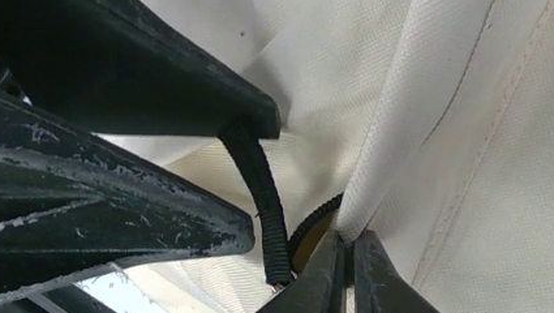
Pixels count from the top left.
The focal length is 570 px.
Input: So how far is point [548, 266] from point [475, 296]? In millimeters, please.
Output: 25 mm
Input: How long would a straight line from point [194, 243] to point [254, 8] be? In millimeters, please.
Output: 84 mm
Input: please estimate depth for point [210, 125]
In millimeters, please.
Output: 168 mm
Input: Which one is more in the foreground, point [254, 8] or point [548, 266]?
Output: Point [548, 266]
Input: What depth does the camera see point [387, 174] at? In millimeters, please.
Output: 136 mm
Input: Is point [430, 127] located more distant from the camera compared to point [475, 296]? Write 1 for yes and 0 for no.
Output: 0
